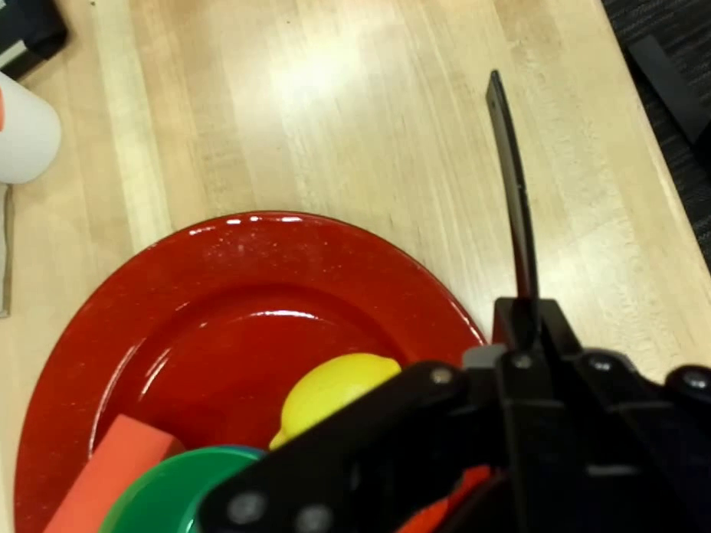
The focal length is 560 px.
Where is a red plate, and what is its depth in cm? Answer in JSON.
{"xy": [283, 256], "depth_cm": 29.5}
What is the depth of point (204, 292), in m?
0.299
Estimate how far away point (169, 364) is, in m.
0.307
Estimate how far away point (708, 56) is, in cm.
132.1
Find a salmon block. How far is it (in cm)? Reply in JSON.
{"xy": [103, 482], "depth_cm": 26.0}
